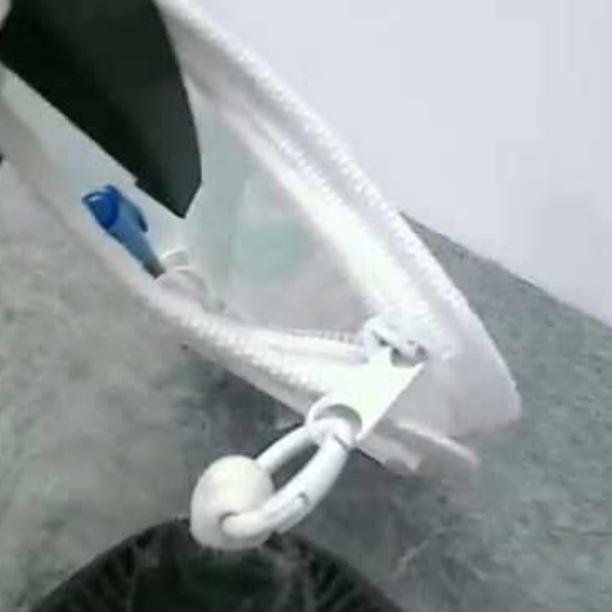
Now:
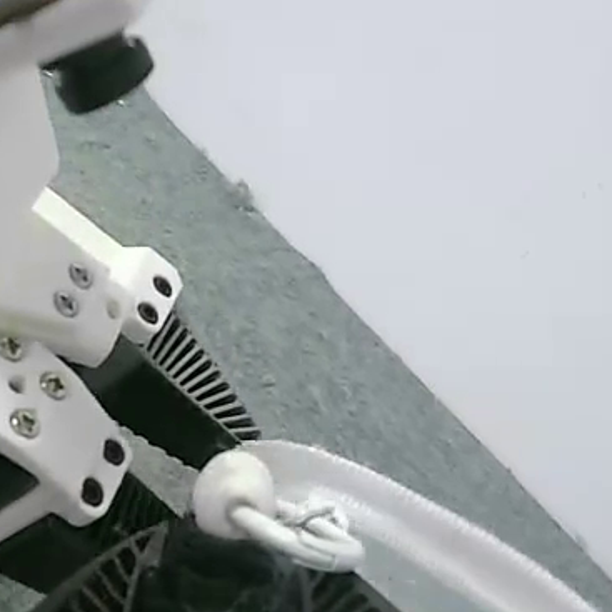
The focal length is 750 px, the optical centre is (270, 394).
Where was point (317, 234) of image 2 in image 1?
[346, 134]
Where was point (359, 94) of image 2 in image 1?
out of view
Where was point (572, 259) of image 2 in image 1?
out of view
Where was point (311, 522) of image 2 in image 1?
moved
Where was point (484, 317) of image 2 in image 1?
[604, 171]
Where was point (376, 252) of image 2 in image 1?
[429, 132]
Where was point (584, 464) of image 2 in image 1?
out of view
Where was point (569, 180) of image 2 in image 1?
out of view
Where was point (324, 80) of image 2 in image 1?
out of view
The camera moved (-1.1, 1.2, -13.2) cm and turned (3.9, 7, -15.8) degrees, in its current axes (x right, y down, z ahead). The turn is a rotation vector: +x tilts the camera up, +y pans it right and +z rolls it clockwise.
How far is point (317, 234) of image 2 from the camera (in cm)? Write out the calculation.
In image 1: (346, 134)
Lens distortion: small
Corrected for the turn = (346, 134) rotated by (-3.9, -7, 15.8) degrees = (314, 209)
Disparity in y = 209 − 234 = -25 px
Pixels from centre = 209 − 394 = -185 px
Depth = (focal length × move down − pixels from centre × move ahead) / disparity = (750 × 1.2 − (-185) × (-13.2)) / (-25) = (900 − 2442) / (-25) = -1542 / (-25) = 61.7 cm
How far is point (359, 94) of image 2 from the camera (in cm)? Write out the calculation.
In image 1: out of view, so can't triangulate
Depth by eye ≈ 58.6 cm
